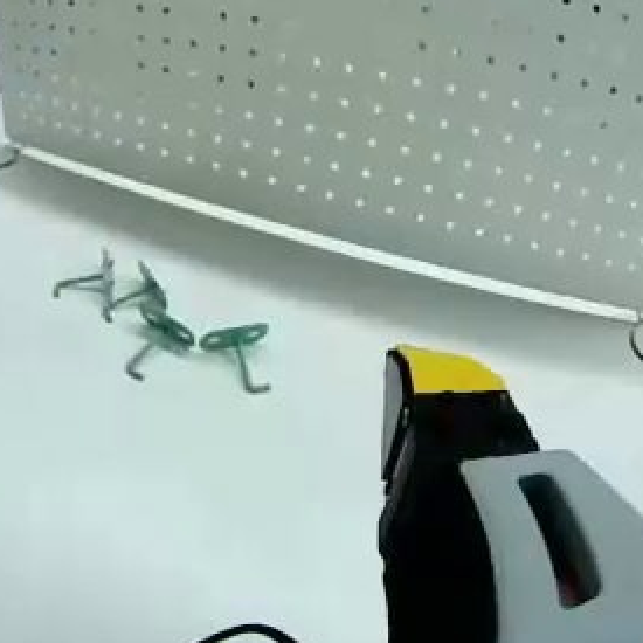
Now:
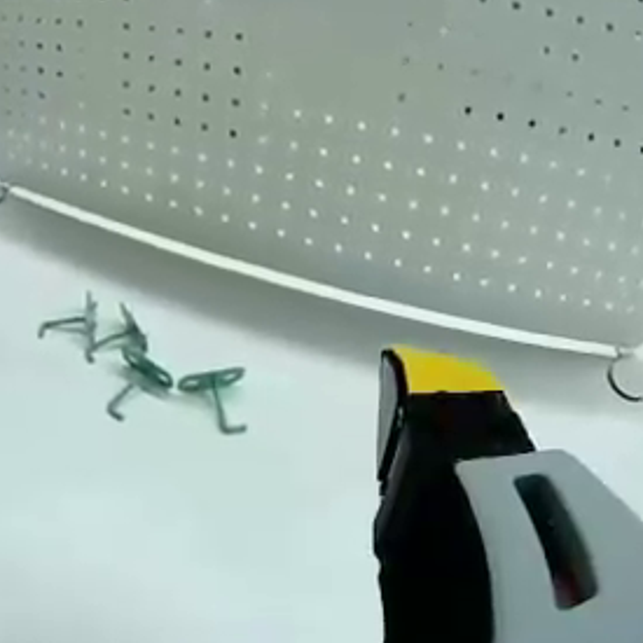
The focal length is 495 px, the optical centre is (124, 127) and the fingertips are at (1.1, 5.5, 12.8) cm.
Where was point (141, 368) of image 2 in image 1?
[161, 326]
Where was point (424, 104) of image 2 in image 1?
[444, 54]
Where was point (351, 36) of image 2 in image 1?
out of view
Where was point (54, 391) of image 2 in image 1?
[70, 353]
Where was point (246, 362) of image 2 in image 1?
[270, 319]
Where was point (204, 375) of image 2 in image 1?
[227, 332]
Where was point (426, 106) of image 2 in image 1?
[447, 56]
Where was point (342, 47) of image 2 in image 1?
out of view
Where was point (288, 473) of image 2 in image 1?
[310, 437]
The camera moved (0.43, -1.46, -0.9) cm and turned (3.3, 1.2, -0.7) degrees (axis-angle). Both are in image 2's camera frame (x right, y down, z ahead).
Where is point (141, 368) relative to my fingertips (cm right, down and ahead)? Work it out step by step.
In image 1: (161, 326)
Lens distortion: too large to triangulate
Depth ≈ 29.8 cm
Right of the camera ≈ 1.1 cm
Down from the camera ≈ 15.8 cm
Offset = (right, down, depth) - fingertips = (1.1, 15.8, 29.8) - (1.1, 5.5, 12.8) = (0.0, 10.3, 17.0) cm
Is that point where the fingertips would close? no
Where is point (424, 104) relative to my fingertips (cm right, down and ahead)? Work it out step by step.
In image 1: (444, 54)
Lens distortion: too large to triangulate
Depth ≈ 29.8 cm
Right of the camera ≈ 20.8 cm
Down from the camera ≈ -1.6 cm
Offset = (right, down, depth) - fingertips = (20.8, -1.6, 29.8) - (1.1, 5.5, 12.8) = (19.7, -7.1, 17.0) cm
Is that point where the fingertips would close? no
